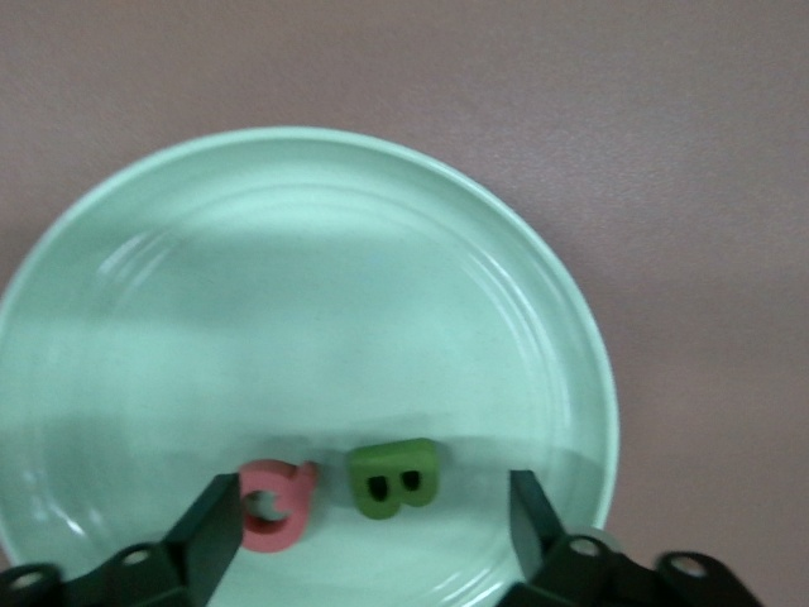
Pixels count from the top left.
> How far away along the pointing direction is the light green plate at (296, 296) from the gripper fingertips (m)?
Close to 0.010 metres.
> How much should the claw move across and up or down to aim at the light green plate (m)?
I'd say 0.027 metres left and 0.062 metres up.
